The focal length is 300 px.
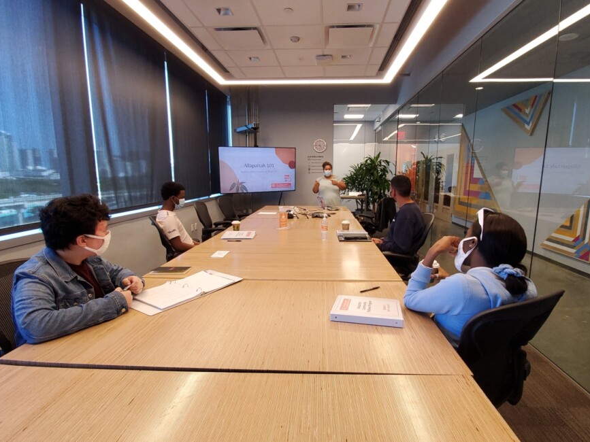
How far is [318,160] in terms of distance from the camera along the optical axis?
6789 millimetres

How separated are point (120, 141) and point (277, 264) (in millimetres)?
2517

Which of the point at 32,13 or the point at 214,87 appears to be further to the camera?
the point at 214,87

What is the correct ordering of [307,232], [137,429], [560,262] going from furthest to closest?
[307,232] → [560,262] → [137,429]

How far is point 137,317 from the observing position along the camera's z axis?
121 centimetres

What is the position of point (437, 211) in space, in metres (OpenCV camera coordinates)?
(1.99, -0.14, 4.11)

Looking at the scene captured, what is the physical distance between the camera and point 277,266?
1844mm

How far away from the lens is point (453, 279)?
105cm

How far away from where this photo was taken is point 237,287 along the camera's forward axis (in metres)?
1.53

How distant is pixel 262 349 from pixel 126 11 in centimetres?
400

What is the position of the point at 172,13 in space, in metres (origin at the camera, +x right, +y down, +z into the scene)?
(-1.32, -2.25, 3.28)

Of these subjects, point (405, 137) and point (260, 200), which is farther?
point (260, 200)

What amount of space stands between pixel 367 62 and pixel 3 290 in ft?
15.4

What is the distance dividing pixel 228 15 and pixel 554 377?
13.5ft

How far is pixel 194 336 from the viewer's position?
1.06m

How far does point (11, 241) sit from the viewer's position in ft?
6.82

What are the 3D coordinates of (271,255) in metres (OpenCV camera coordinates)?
(-0.16, 0.24, 2.10)

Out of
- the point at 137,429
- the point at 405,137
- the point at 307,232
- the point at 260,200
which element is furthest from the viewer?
the point at 260,200

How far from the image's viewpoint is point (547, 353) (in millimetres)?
2102

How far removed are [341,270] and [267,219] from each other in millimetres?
2077

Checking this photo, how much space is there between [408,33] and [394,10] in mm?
462

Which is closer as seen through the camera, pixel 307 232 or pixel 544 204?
pixel 544 204

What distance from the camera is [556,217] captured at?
1981 mm
